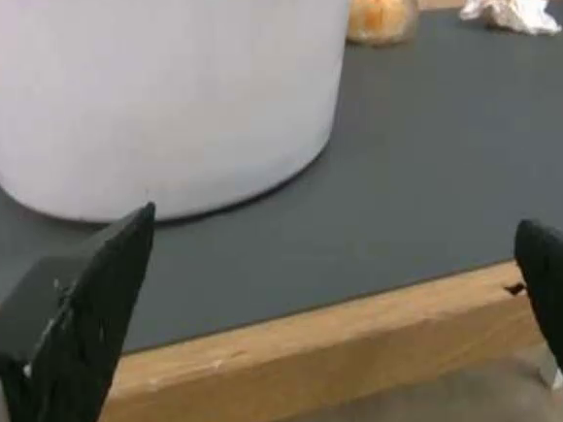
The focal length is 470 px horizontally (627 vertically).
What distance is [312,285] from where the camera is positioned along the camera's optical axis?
17.6cm

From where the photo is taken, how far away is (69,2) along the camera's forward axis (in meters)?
0.16

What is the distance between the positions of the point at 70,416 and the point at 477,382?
4.231ft

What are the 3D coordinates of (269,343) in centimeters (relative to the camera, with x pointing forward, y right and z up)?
(15.6, -0.4, -3.3)

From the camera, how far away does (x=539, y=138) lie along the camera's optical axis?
0.26m

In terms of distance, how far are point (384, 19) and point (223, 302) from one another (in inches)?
12.22

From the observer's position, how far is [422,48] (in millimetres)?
416

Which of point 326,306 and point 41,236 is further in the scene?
point 41,236

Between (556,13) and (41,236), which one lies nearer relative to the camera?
(41,236)

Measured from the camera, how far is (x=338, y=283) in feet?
0.57

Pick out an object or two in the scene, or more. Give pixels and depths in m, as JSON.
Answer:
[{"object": "white bowl", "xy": [122, 59], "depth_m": 0.168}, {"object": "crumpled tissue", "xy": [509, 1], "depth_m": 0.445}]

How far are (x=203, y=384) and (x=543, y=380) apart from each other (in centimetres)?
129.8

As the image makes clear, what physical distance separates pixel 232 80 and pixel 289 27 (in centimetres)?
2.8

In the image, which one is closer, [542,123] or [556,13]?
[542,123]

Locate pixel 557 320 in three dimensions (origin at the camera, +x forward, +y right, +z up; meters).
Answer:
(0.104, 0.063, -0.019)

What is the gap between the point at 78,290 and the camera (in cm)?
9.1

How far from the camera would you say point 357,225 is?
0.668 feet

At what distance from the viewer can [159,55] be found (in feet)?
0.56
